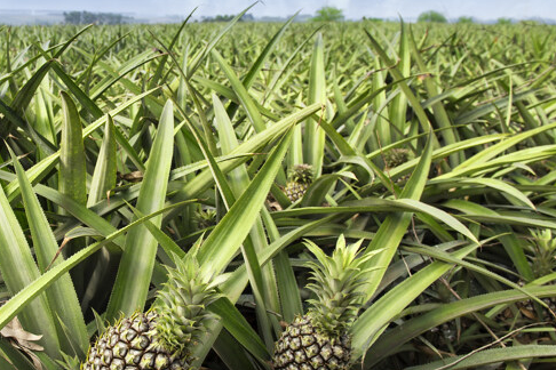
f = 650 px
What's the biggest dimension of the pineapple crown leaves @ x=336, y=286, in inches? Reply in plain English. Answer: The estimated length of the pineapple crown leaves @ x=336, y=286 is 5.8 inches.
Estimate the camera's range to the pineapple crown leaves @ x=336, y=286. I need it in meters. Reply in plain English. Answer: The distance between the lens and the pineapple crown leaves @ x=336, y=286 is 0.934 meters.
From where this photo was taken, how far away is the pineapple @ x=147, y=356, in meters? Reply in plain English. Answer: Relative to the camera, the pineapple @ x=147, y=356 sits at a depth of 0.844 meters.
